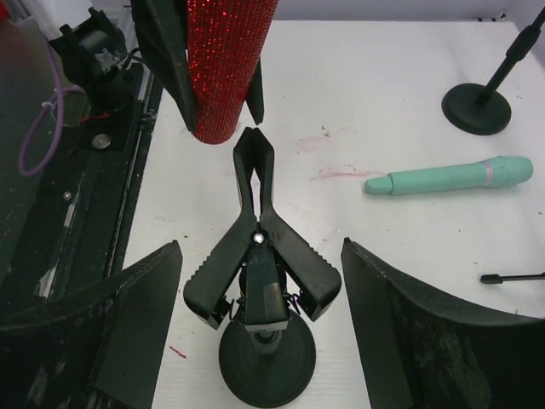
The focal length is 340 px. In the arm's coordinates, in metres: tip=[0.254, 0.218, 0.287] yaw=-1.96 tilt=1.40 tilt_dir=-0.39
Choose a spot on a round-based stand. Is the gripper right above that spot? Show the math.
Round-based stand: at (266, 381)
Where the gripper would land: (261, 250)
Error right in the picture ~ 0.003 m
Error up in the picture ~ -0.041 m
Picture right, in the arm's axes = (cos(yaw), sin(yaw)) = (cos(-1.96), sin(-1.96)) = (-0.379, -0.925)
Picture up, in the arm's axes = (-sin(yaw), cos(yaw)) = (0.925, -0.379)
Move = error right * picture right + error up * picture up = 0.003 * (-0.379, -0.925) + (-0.041) * (0.925, -0.379) = (-0.039, 0.013) m
New position = tip + move = (0.254, 0.218) + (-0.039, 0.013) = (0.215, 0.231) m
Length of the move = sqrt((-0.039)**2 + 0.013**2) = 0.041 m
Lined up (within 0.02 m)? 0.041 >= 0.02, so no
